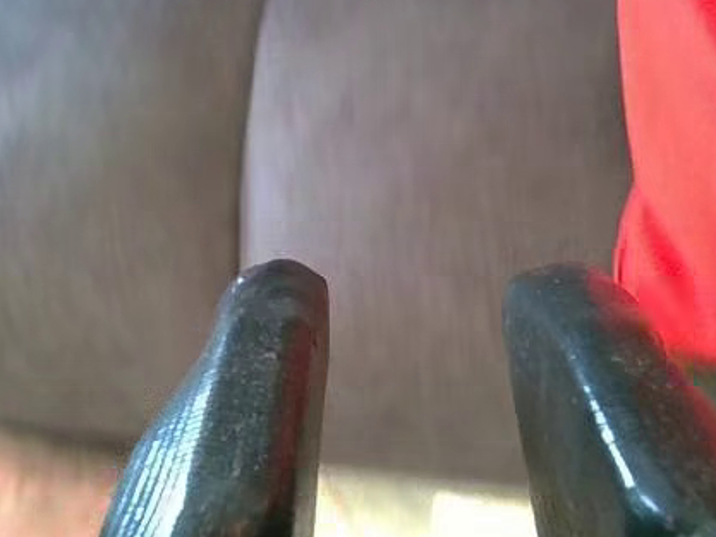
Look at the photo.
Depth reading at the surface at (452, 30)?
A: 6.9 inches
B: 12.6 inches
B
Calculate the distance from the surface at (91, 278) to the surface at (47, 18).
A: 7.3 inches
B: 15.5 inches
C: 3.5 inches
A
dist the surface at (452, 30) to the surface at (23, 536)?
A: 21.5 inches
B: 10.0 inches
A
